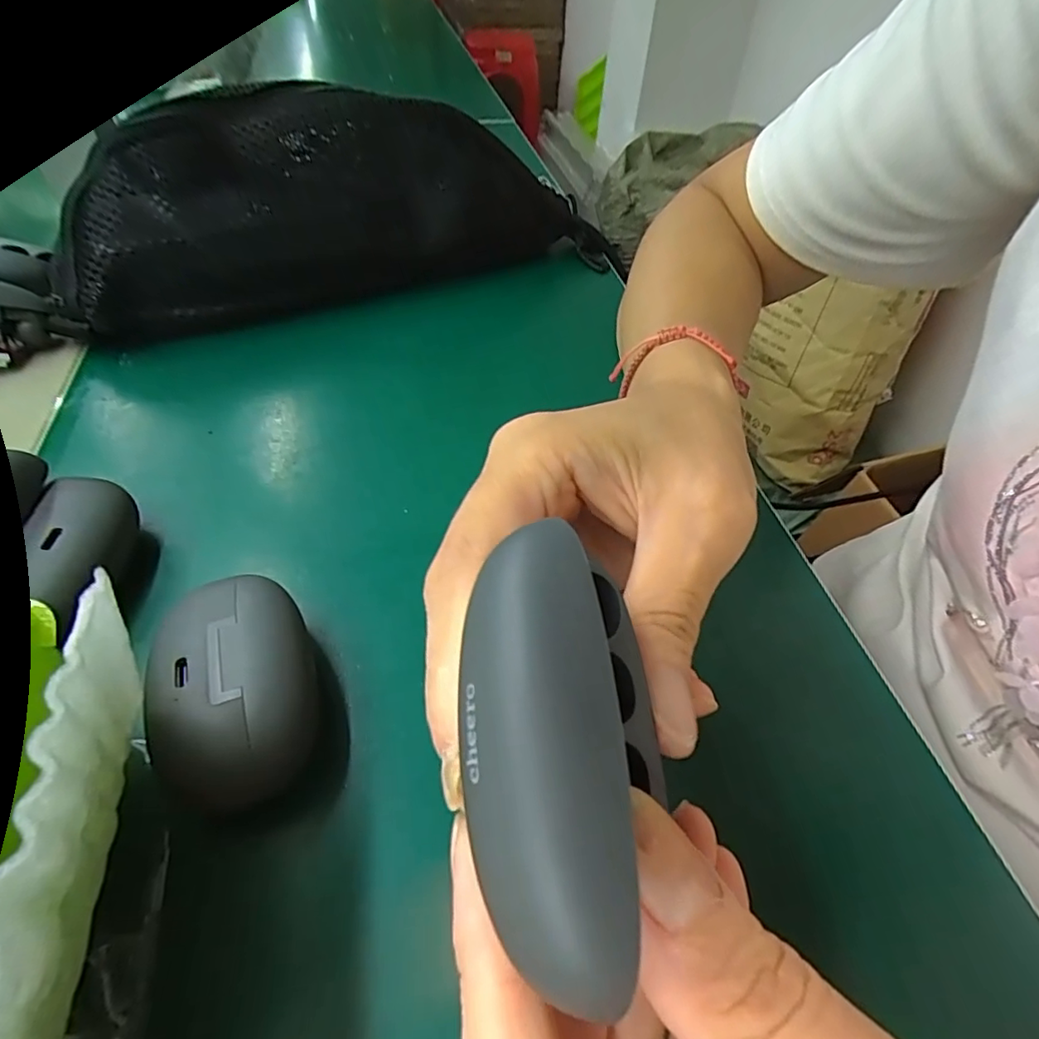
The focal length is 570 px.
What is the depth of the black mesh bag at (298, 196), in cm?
31.7
